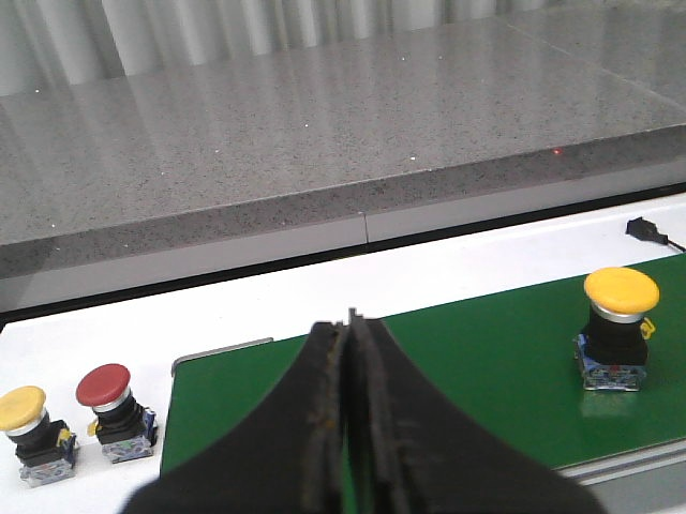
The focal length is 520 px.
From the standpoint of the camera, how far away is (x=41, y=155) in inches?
29.07

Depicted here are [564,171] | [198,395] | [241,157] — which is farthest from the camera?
[241,157]

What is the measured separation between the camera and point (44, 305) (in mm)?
595

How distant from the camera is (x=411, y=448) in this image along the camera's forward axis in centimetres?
6.8

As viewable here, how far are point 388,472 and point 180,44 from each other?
108.0 centimetres

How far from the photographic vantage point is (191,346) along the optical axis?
519mm

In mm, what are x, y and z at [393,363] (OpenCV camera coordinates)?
(9, 24, 95)

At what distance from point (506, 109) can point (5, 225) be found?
0.597 metres

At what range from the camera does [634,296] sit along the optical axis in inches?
11.69

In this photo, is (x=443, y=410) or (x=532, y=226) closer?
(x=443, y=410)

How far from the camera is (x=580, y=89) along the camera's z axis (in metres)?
0.689

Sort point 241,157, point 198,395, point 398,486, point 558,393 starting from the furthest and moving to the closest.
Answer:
1. point 241,157
2. point 198,395
3. point 558,393
4. point 398,486

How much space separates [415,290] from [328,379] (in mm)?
462

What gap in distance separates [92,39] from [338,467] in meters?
1.133

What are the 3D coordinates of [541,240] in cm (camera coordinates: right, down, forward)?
(22.1, 0.8, 58.8)

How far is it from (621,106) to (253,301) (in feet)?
1.591

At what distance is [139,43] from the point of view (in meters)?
1.008

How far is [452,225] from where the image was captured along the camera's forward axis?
615 millimetres

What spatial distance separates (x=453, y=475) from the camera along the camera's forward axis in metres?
0.061

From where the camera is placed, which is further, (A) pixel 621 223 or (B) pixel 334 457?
(A) pixel 621 223

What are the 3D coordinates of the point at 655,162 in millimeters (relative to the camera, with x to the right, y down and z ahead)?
(356, -81, 606)

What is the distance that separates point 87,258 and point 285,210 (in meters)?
0.217
